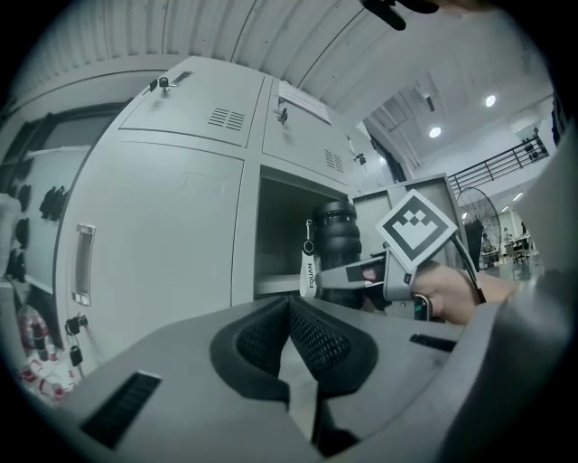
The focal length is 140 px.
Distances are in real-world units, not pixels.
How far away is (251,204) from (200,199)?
7.6cm

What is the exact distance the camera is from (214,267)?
164mm

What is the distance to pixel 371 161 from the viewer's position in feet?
1.755

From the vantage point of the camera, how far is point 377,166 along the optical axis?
0.565 meters

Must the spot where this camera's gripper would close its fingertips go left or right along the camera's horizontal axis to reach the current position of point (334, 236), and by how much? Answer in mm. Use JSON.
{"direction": "right", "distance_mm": 65}

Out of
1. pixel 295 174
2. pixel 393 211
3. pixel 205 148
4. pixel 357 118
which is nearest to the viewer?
pixel 393 211

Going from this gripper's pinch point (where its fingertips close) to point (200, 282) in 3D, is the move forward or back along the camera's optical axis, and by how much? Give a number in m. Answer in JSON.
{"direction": "forward", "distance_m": 0.041}

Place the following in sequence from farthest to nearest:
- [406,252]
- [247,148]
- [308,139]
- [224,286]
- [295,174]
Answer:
1. [308,139]
2. [295,174]
3. [247,148]
4. [224,286]
5. [406,252]

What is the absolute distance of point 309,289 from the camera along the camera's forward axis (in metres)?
0.219

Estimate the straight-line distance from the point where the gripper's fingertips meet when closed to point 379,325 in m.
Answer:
0.067

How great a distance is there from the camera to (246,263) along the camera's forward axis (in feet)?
0.610

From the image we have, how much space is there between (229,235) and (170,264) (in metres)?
0.088

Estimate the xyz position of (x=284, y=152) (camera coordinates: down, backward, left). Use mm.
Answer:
(-169, -272, 8)

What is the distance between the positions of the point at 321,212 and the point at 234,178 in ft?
0.509

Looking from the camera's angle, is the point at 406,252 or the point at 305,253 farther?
the point at 305,253

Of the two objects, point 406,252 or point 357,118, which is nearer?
point 406,252

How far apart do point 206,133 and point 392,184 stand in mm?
419

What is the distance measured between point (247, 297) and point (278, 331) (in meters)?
0.101

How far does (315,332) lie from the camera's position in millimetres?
73

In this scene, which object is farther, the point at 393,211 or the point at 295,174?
the point at 295,174

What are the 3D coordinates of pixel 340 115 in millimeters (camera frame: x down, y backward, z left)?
(-548, -515, -244)

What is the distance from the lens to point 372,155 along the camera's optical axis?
57.0 centimetres

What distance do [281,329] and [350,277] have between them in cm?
10.7

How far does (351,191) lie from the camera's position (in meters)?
0.365

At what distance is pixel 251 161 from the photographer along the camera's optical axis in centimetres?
22.7

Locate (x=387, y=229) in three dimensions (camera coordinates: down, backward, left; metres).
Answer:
(-0.001, -0.130, -0.108)

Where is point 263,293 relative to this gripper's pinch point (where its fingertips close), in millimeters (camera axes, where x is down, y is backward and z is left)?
(68, -136, 57)
